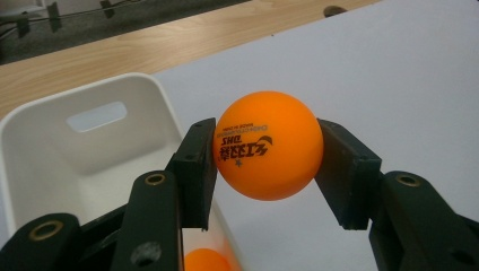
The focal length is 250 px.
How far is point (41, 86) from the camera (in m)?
0.29
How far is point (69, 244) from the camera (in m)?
0.05
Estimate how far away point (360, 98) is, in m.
0.31
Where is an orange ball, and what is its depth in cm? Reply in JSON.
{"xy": [268, 134], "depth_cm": 8.0}
